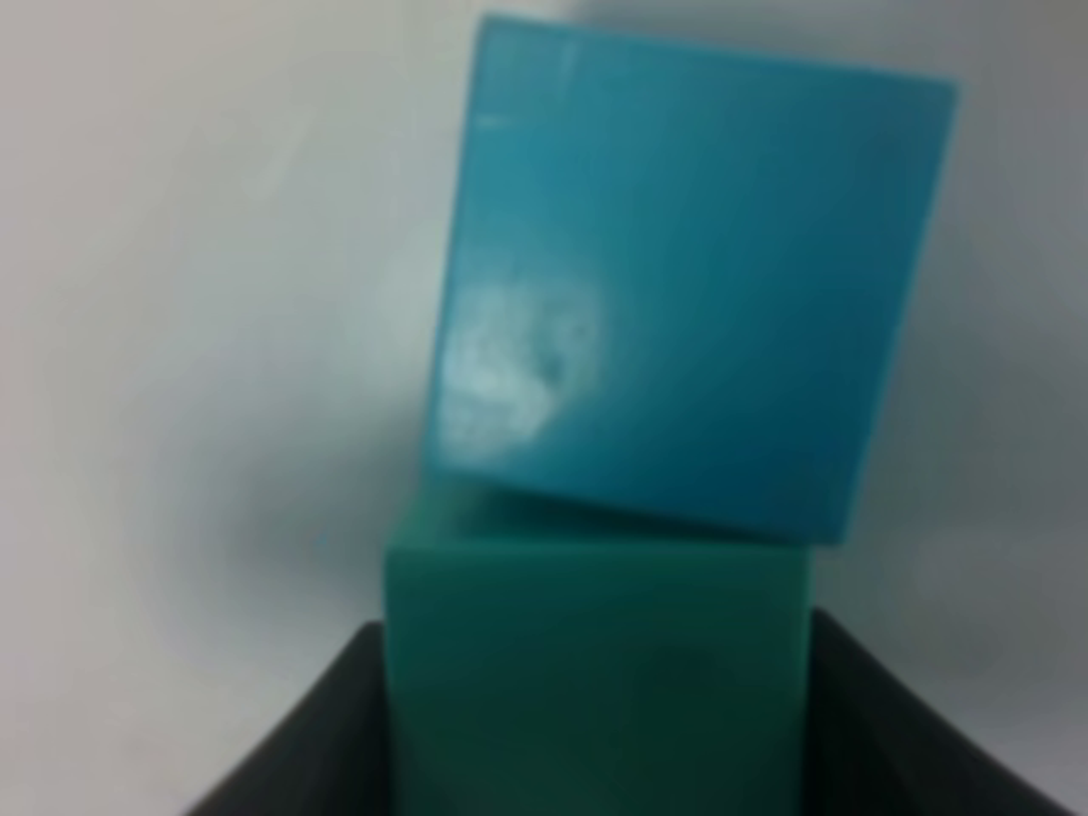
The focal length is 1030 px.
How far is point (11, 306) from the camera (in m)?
0.142
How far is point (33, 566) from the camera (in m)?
0.151
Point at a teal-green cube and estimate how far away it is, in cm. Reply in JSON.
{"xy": [590, 663], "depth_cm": 10.5}
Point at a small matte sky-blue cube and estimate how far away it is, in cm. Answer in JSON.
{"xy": [689, 221], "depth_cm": 9.4}
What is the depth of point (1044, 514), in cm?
13.3
